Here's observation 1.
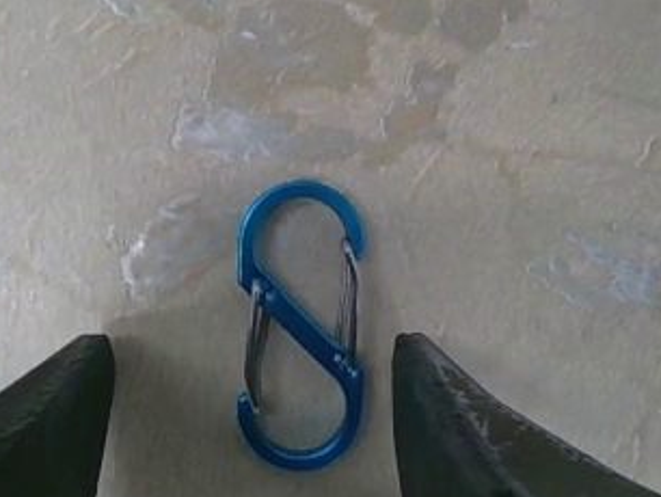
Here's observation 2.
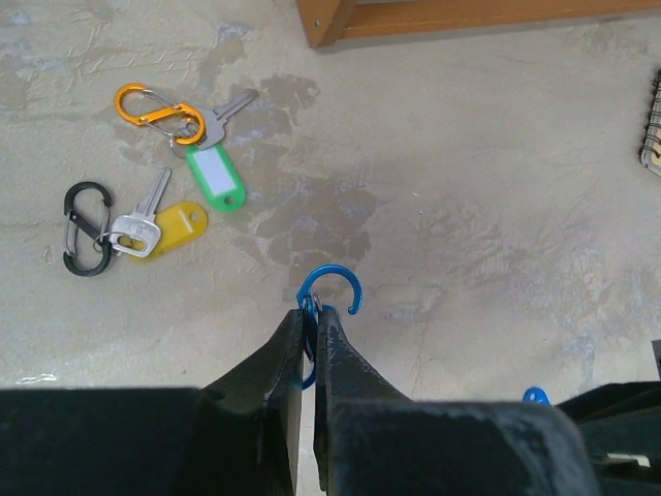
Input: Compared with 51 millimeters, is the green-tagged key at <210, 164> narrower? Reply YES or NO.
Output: YES
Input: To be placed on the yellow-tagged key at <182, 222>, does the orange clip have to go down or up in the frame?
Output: down
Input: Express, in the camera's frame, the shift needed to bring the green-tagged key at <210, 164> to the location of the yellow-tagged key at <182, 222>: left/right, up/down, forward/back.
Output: 14 millimeters left, then 34 millimeters down, then 5 millimeters back
